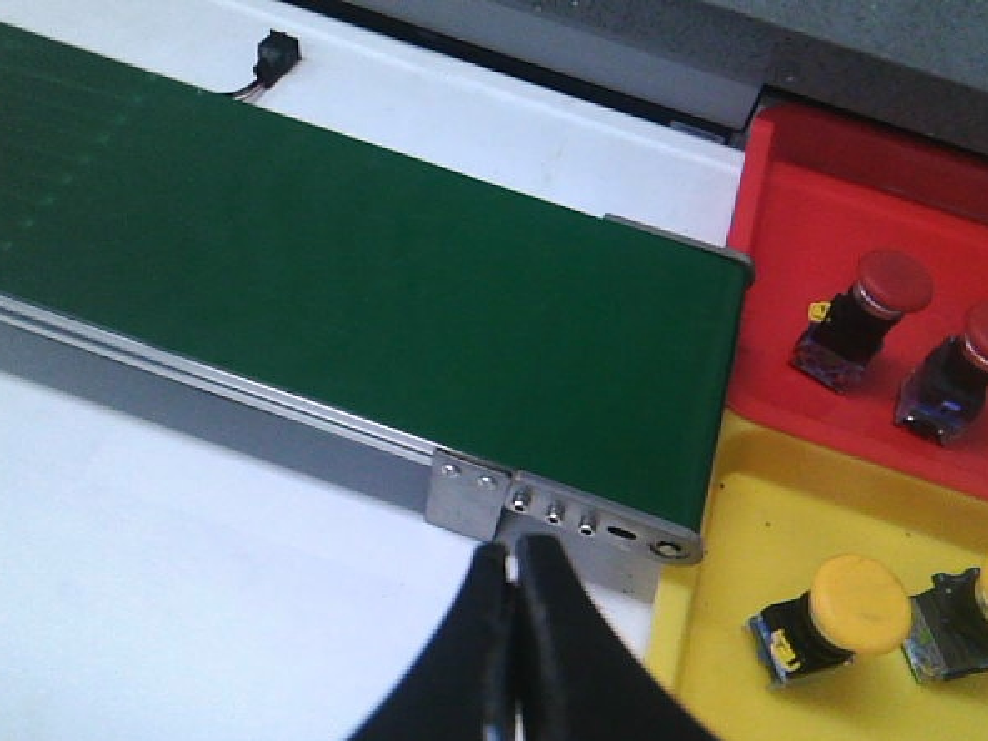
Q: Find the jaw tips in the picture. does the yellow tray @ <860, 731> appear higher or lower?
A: lower
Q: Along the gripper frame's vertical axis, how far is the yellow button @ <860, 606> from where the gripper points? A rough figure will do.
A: 11 centimeters down
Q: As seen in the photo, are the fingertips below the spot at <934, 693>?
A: no
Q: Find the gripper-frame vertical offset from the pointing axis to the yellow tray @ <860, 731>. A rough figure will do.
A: 19 centimeters down
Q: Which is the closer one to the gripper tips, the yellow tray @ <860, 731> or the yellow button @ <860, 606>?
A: the yellow button
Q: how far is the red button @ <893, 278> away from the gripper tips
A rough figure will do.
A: 34 centimeters
